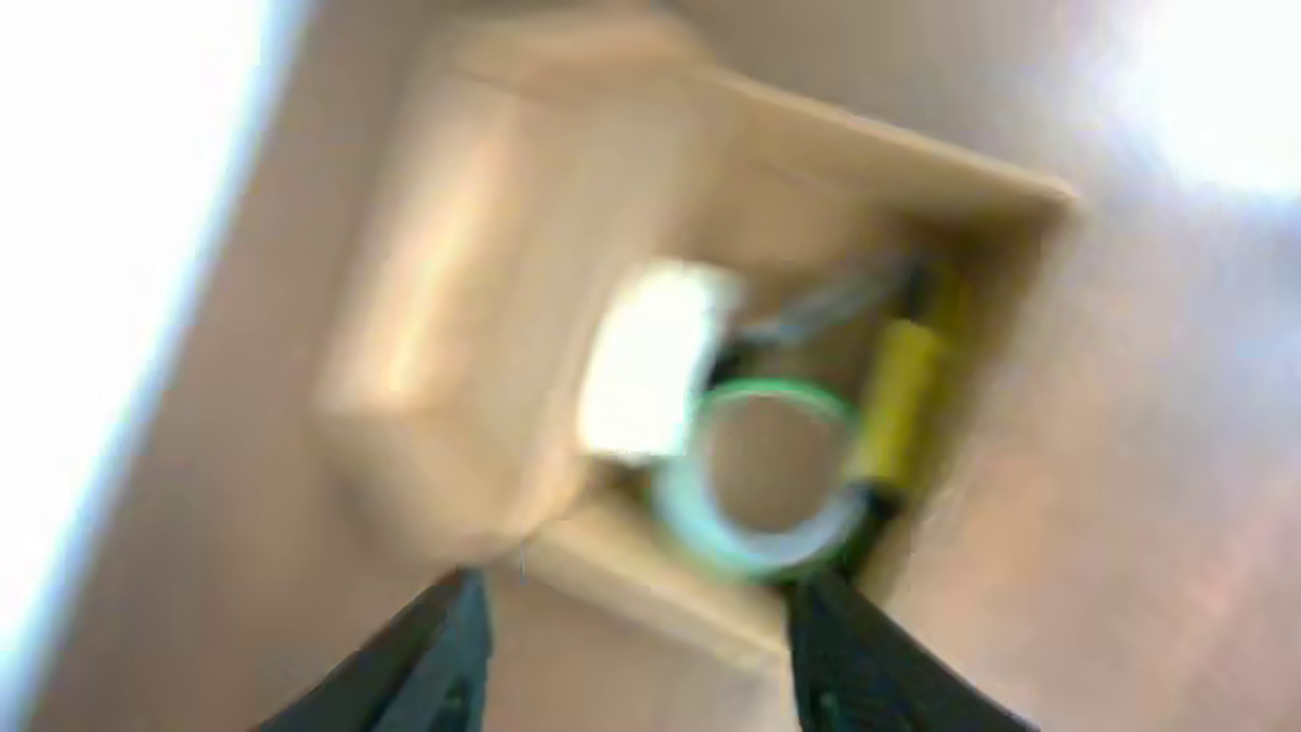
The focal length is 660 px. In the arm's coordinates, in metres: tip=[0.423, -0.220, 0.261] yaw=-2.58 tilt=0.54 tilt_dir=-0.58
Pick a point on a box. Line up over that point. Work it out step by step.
Box: at (511, 306)
Where the gripper would land: (767, 446)
Offset right in the image ≈ -0.147 m
Offset up in the image ≈ 0.076 m
Image right, in the arm's axes = (cos(yaw), sin(yaw)) = (cos(-2.58), sin(-2.58)) = (-0.846, -0.533)
Image up, in the arm's axes = (-sin(yaw), cos(yaw)) = (0.533, -0.846)
Move = offset right × image right + offset up × image up = -0.147 × (-0.846, -0.533) + 0.076 × (0.533, -0.846) = (0.165, 0.014) m
New position = tip + move = (0.423, -0.220) + (0.165, 0.014) = (0.588, -0.206) m
Distance to move = √(0.165² + 0.014²) = 0.166 m
Lined up already (within 0.02 m)? 0.166 ≥ 0.02, so no
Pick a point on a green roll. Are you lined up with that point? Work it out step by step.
Green roll: at (763, 478)
Where the gripper would land: (767, 446)
Offset right in the image ≈ -0.003 m
Offset up in the image ≈ -0.017 m
Image right, in the arm's axes = (cos(yaw), sin(yaw)) = (cos(-2.58), sin(-2.58)) = (-0.846, -0.533)
Image up, in the arm's axes = (-sin(yaw), cos(yaw)) = (0.533, -0.846)
Move = offset right × image right + offset up × image up = -0.003 × (-0.846, -0.533) + (-0.017) × (0.533, -0.846) = (-0.007, 0.016) m
New position = tip + move = (0.423, -0.220) + (-0.007, 0.016) = (0.416, -0.204) m
Distance to move = √((-0.007)² + 0.016²) = 0.017 m
Lined up (within 0.02 m)? 0.017 < 0.02, so yes
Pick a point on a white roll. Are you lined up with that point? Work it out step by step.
White roll: at (655, 362)
Where the gripper would land: (767, 446)
Offset right in the image ≈ -0.046 m
Offset up in the image ≈ 0.041 m
Image right, in the arm's axes = (cos(yaw), sin(yaw)) = (cos(-2.58), sin(-2.58)) = (-0.846, -0.533)
Image up, in the arm's axes = (-sin(yaw), cos(yaw)) = (0.533, -0.846)
Move = offset right × image right + offset up × image up = -0.046 × (-0.846, -0.533) + 0.041 × (0.533, -0.846) = (0.061, -0.010) m
New position = tip + move = (0.423, -0.220) + (0.061, -0.010) = (0.484, -0.230) m
Distance to move = √(0.061² + (-0.010)²) = 0.062 m
Lined up (within 0.02 m)? 0.062 ≥ 0.02, so no
